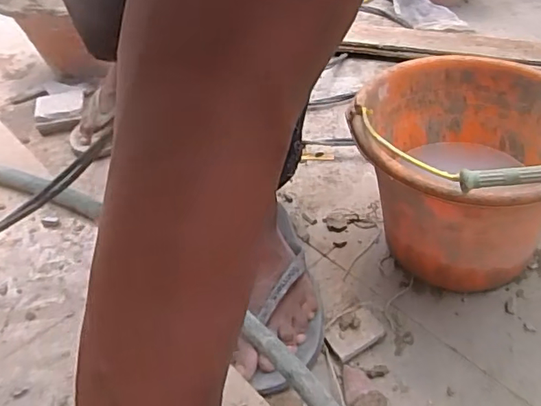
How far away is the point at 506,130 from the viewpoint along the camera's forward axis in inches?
24.86

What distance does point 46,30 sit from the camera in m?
1.020

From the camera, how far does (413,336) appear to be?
1.862 feet

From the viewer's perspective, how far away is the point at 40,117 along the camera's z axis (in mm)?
916

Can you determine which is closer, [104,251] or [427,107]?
[104,251]

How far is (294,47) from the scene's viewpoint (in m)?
0.188

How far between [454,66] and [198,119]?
0.532 m

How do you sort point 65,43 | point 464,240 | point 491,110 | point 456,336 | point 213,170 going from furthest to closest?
point 65,43 → point 491,110 → point 456,336 → point 464,240 → point 213,170

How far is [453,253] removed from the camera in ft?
1.747

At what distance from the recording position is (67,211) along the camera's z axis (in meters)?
0.624

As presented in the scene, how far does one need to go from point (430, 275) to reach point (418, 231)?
8.4 cm

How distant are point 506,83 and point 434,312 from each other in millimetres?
305

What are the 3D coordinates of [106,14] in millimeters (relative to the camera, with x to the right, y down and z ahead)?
(-213, -253, 702)

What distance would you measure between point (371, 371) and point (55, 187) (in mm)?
365

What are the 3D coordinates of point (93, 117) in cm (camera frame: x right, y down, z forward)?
(-27.6, -14.1, 86.7)

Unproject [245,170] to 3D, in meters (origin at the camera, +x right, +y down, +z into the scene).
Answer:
(-0.008, -0.012, 0.186)

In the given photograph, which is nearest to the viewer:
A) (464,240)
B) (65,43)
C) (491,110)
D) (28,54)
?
(464,240)

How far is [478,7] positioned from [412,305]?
93.3 centimetres

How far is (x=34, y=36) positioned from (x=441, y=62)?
0.781 m

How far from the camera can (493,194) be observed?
1.440 feet

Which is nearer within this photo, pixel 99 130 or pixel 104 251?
pixel 104 251

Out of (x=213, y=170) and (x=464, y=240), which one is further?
(x=464, y=240)

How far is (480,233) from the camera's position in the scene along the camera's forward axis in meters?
0.487
